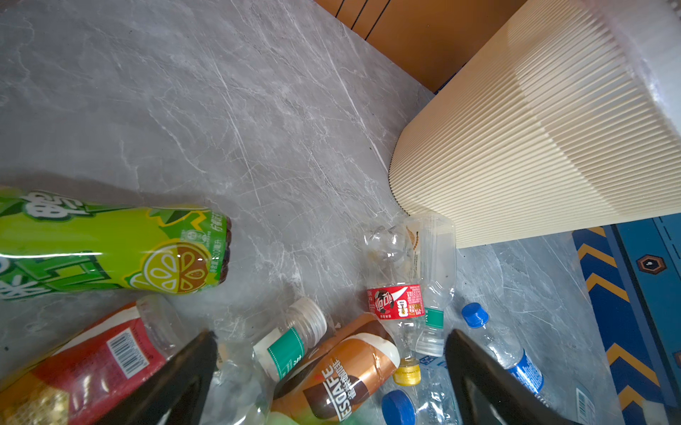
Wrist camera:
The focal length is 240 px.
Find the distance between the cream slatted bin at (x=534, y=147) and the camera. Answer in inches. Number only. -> 8.9
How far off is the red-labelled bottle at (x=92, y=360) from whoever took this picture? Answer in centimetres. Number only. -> 13.7
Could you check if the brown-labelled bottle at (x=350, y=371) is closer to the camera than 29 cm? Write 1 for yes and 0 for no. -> 1
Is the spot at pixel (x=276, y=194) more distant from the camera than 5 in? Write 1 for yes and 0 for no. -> 1
